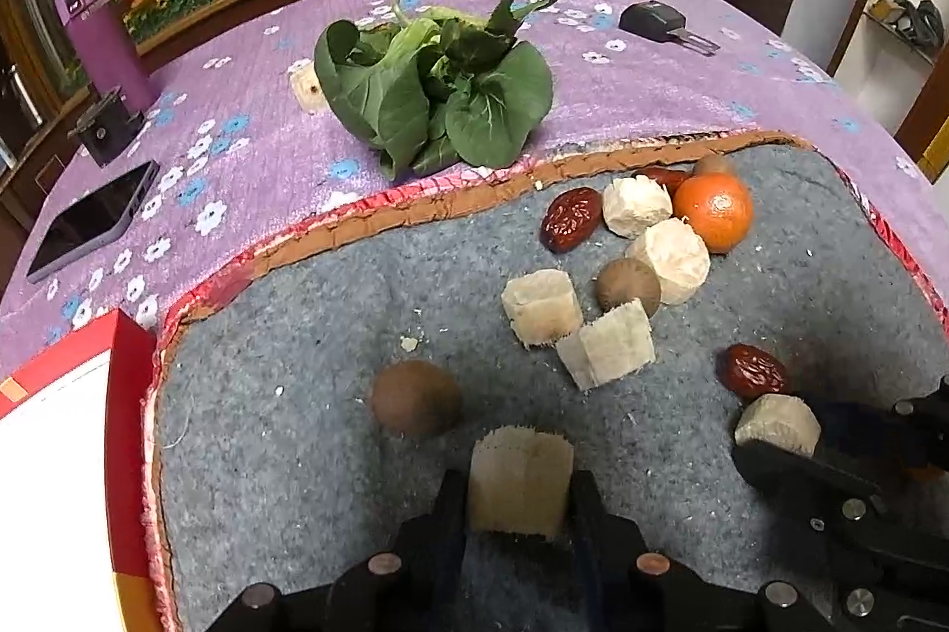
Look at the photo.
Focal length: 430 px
Is the brown round fruit more than 0.5 in wide, edge to edge? True or false?
True
What's the grasp width for the pale cane chunk? A rough figure will do.
1 in
What depth would a depth sensor at the camera report for the felt mat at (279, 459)? A rough figure will do.
5 in
Is the brown round fruit nearer the camera than the greens, or is it the reverse?
The brown round fruit
